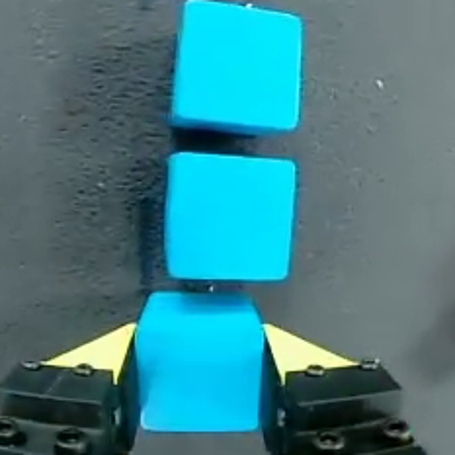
width (the blue cube at pixel <239, 57>): 3.1 centimetres
the blue cube at pixel <239, 57> z-depth: 9.6 centimetres
